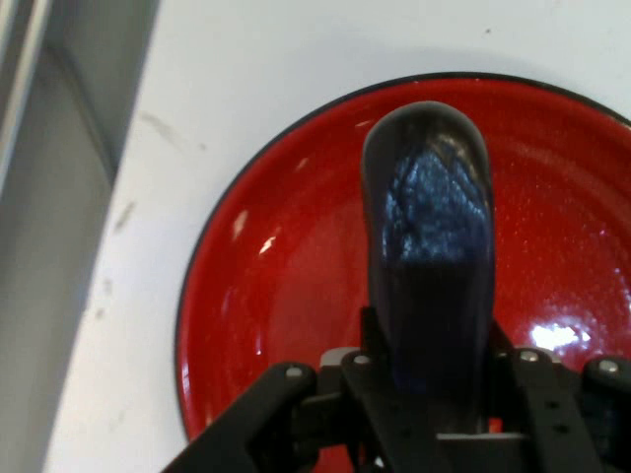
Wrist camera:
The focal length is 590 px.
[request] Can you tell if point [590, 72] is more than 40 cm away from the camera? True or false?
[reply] False
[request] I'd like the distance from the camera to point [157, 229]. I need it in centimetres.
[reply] Somewhere near 32.5 cm.
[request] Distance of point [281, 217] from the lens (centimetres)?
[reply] The depth is 29.8 cm.
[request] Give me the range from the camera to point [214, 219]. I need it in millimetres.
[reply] I'd estimate 280 mm.
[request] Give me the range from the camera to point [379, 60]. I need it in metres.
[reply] The depth is 0.303 m.
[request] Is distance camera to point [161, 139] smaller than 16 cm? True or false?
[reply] False
